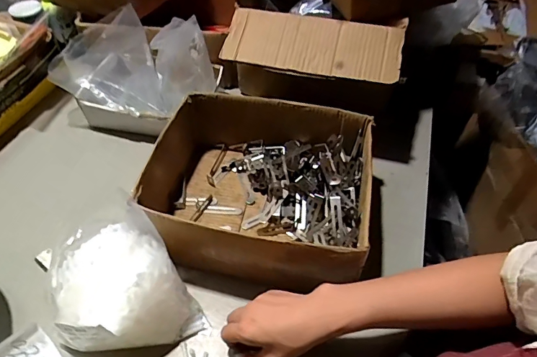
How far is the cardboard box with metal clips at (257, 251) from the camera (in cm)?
61.7
